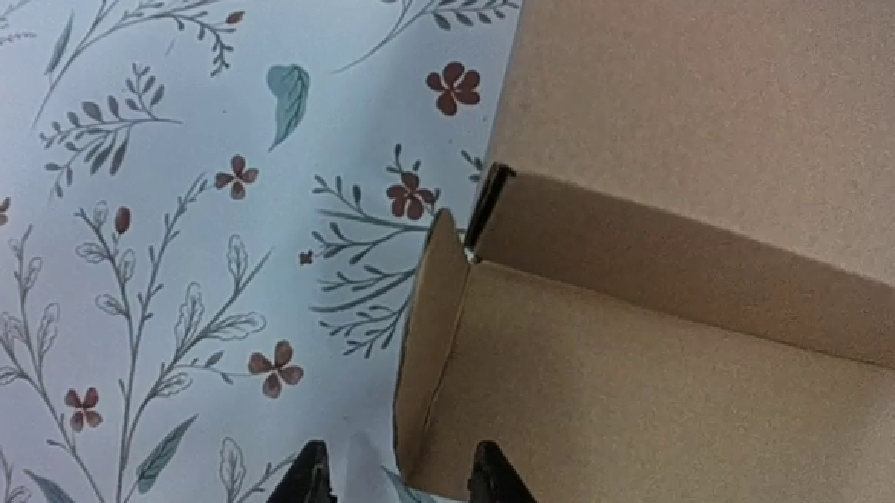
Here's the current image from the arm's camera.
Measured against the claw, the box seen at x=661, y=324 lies right.
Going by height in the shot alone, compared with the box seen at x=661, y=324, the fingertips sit lower.
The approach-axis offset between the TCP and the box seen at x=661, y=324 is 0.037 meters.
